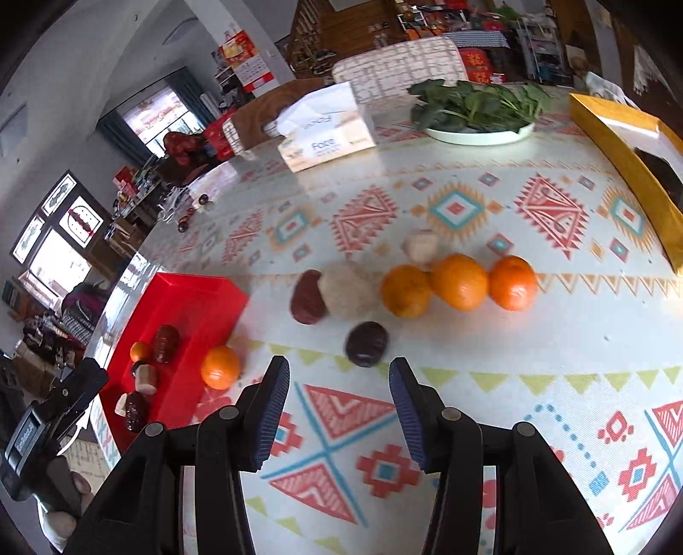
> Please determine how far apart the dark red date located at (306, 297) and the dark plum located at (366, 344) are.
2.4 in
> Now find how far the lone orange located at (220, 367) is from the beige ball located at (348, 290).
4.7 in
> Is the tray located at (188, 295) or is the dark plum located at (366, 344) the farther one from the camera?
the tray
> depth from camera for the beige ball located at (348, 290)
6.7 in
> Is the camera more than 3.1 in away from the lone orange located at (220, 367)?
yes
> how far away is the dark red date located at (306, 297) from the camera in this shot
7.4 in
